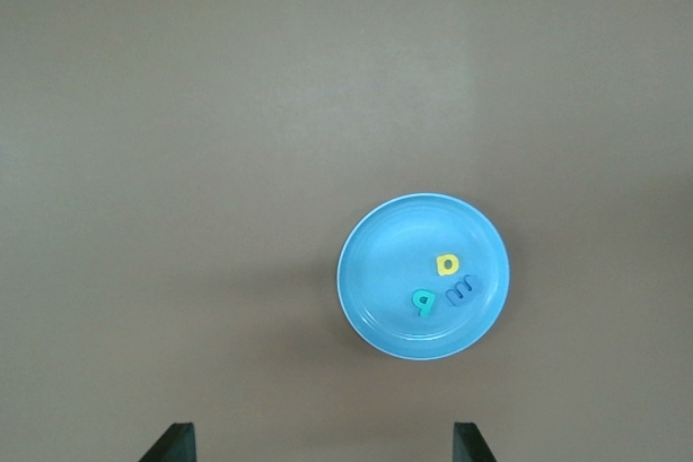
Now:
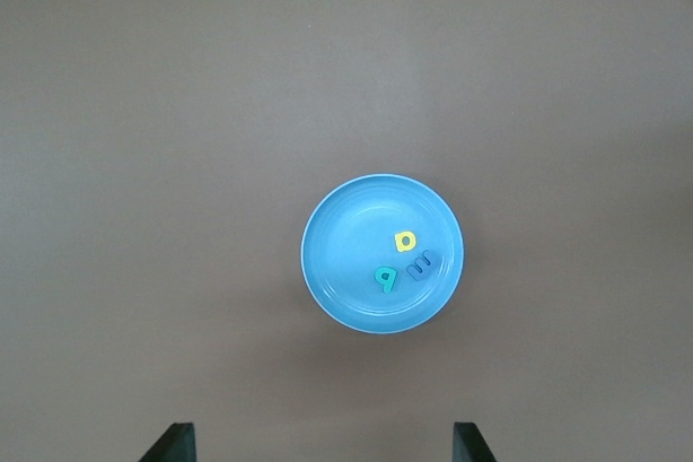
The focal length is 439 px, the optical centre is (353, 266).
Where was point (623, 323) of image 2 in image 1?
[665, 363]
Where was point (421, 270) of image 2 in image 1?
[461, 295]
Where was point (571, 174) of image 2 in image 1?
[626, 206]
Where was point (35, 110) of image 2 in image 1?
[62, 99]
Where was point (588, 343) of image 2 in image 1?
[627, 382]
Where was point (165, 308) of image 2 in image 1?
[186, 318]
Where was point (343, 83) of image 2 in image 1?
[395, 93]
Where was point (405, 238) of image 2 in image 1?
[448, 262]
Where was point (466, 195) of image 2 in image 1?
[515, 221]
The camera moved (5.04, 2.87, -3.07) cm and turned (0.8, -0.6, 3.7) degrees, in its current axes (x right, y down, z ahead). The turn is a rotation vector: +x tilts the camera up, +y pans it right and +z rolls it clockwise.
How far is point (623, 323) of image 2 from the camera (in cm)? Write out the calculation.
Same point in image 1: (665, 363)
Lens distortion: small
Corrected for the turn = (665, 363) rotated by (-0.8, 0.6, -3.7) degrees = (679, 349)
Parallax in x = 679 - 623 = 56 px
Pixels from centre = 679 - 353 = 326 px
Depth = (focal length · move right - pixels from centre · move ahead) / parallax = (439 · 5.04 - 326 · (-3.07)) / 56 = (2212.56 - (-1000.82)) / 56 = 3213.38 / 56 = 57.4 cm
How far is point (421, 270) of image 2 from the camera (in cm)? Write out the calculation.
Same point in image 1: (461, 295)
Lens distortion: small
Corrected for the turn = (461, 295) rotated by (-0.8, 0.6, -3.7) degrees = (468, 294)
Parallax in x = 468 - 421 = 47 px
Pixels from centre = 468 - 353 = 115 px
Depth = (focal length · move right - pixels from centre · move ahead) / parallax = (439 · 5.04 - 115 · (-3.07)) / 47 = (2212.56 - (-353.05)) / 47 = 2565.61 / 47 = 54.6 cm
